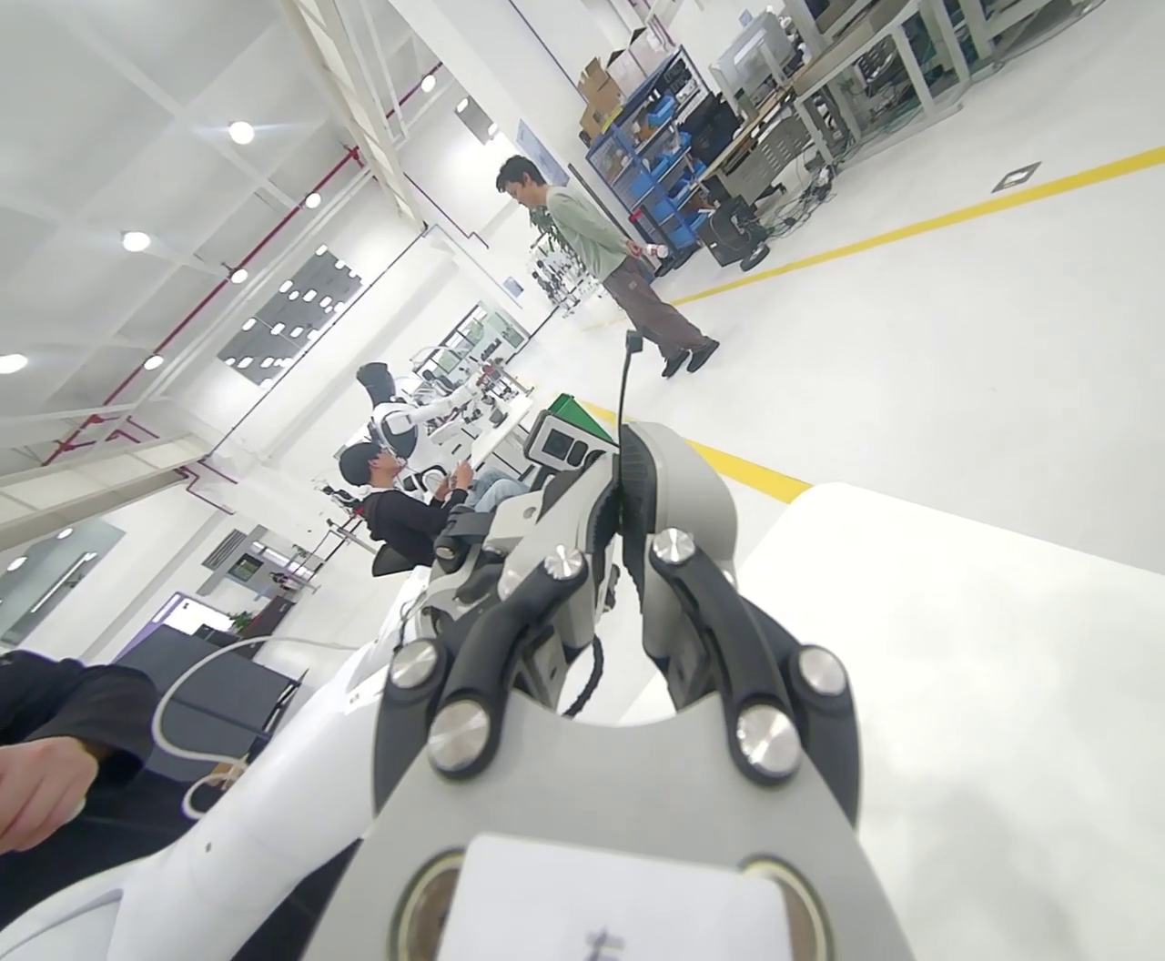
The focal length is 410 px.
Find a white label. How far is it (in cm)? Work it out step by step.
Pixel: (528, 899)
Endpoints: (454, 897), (782, 897)
Size in the image = 782 - 454 = 328 px
Actual size ≈ 3.6 cm
Distance from the camera = focal length * actual size / size in the image = 410 * 3.6 / 328 = 4.5 cm
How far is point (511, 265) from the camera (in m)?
6.522
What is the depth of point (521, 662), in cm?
7.3
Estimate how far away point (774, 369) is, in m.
2.023
